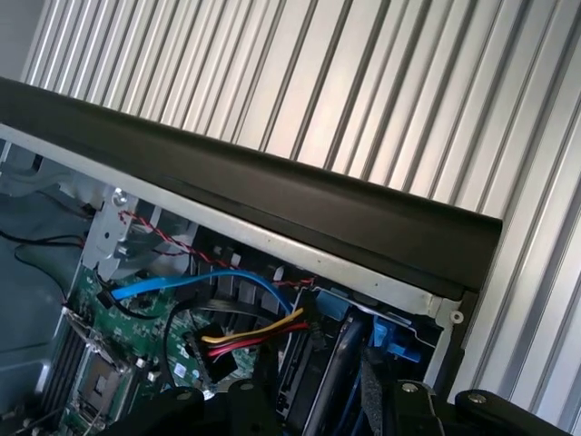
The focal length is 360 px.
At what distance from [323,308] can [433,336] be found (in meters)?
0.050

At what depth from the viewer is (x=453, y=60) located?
31.7 cm

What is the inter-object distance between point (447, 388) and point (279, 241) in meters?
0.096

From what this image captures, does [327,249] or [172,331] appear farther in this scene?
[172,331]

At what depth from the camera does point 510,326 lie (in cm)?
28.0

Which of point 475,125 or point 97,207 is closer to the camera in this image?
point 475,125

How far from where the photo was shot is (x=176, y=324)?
0.379 meters

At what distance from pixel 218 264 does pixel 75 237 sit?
248 millimetres

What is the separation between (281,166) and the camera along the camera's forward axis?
18.4 cm

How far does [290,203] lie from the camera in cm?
17.5

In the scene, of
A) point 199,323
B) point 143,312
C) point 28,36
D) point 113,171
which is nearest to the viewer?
point 113,171

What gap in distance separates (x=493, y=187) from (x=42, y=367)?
0.547 meters

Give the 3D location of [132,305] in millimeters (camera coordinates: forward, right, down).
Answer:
(392, -174, 92)

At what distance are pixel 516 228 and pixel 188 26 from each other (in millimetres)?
436

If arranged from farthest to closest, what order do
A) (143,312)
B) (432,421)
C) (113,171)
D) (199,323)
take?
(143,312) > (199,323) > (113,171) > (432,421)

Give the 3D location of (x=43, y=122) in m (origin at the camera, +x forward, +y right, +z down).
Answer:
(0.270, -0.188, -0.076)

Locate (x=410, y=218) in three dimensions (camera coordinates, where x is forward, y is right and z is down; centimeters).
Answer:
(15.2, 5.1, -0.2)

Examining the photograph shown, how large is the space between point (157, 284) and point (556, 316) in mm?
294

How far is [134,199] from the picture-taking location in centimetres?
22.9

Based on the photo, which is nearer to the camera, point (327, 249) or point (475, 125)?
point (327, 249)

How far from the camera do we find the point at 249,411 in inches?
3.33

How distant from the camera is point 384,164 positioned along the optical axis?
331 mm

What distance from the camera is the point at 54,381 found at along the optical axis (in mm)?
442
